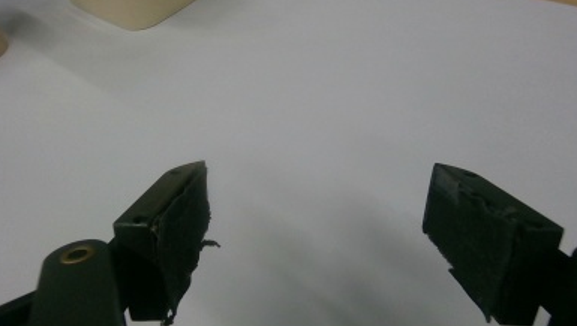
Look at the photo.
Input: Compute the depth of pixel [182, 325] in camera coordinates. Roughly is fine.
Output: Approximately 6 inches.
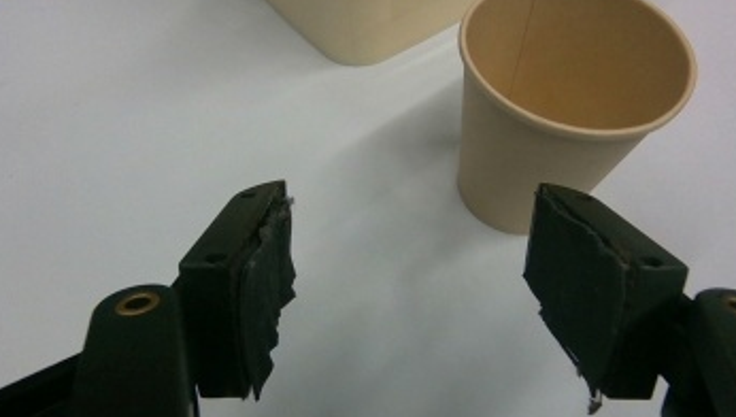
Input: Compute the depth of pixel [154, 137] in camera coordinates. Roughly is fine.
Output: Approximately 9 inches.
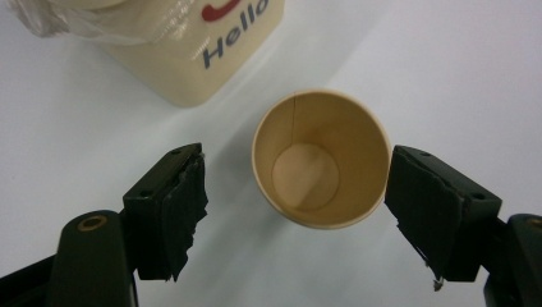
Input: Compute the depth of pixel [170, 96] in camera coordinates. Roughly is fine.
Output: Approximately 9 inches.
